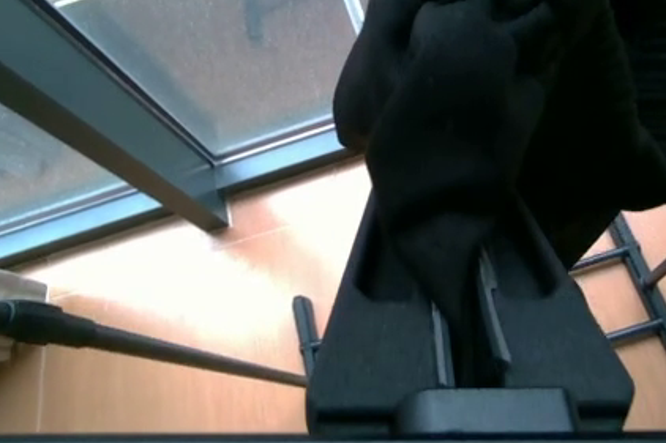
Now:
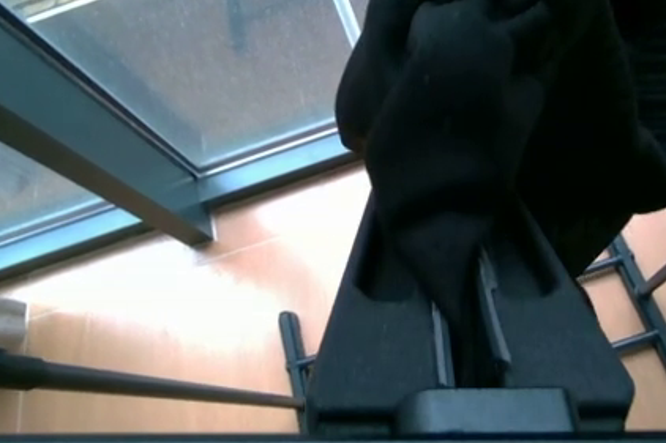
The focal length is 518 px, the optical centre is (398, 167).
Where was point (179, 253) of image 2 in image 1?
[195, 238]
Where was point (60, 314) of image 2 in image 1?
[79, 296]
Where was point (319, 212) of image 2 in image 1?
[332, 200]
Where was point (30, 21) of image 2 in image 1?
[58, 7]
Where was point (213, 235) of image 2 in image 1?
[229, 222]
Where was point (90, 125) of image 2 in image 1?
[116, 110]
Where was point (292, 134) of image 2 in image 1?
[307, 124]
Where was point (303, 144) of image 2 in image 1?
[316, 134]
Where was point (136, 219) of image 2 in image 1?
[156, 204]
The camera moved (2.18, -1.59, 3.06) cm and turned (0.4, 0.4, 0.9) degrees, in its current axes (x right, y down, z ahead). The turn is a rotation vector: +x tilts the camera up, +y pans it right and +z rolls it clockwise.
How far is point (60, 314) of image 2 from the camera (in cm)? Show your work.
In image 1: (79, 296)
Lens distortion: small
Without the rotation = (79, 296) rotated by (-0.4, -0.4, -0.9) degrees = (76, 305)
Shift in x = 76 - 60 = 16 px
Pixels from centre = 76 - 398 = -322 px
Depth = (focal length * move right - pixels from centre * move ahead) / shift = (518 * 2.18 - (-322) * 3.06) / 16 = (1129.24 - (-985.32)) / 16 = 2114.56 / 16 = 132.2 cm
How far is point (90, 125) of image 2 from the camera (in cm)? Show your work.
In image 1: (116, 110)
Lens distortion: small
Without the rotation = (116, 110) rotated by (-0.4, -0.4, -0.9) degrees = (111, 118)
Shift in x = 111 - 90 = 21 px
Pixels from centre = 111 - 398 = -287 px
Depth = (focal length * move right - pixels from centre * move ahead) / shift = (518 * 2.18 - (-287) * 3.06) / 21 = (1129.24 - (-878.22)) / 21 = 2007.46 / 21 = 95.6 cm
